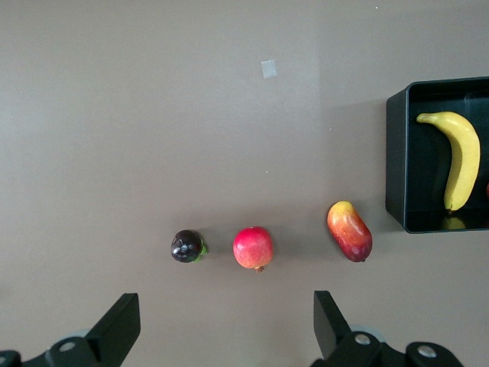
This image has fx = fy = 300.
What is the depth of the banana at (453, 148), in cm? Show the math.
Actual size ≈ 16.2 cm
Opposite edges: (441, 111), (469, 196)
Size in pixels = √((469 - 441)² + (196 - 111)²) = 89 px
Distance = focal length × actual size / size in pixels = 300 × 16.2 / 89 = 54.6 cm
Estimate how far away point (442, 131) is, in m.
0.55
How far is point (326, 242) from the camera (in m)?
0.60
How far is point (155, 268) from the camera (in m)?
0.62
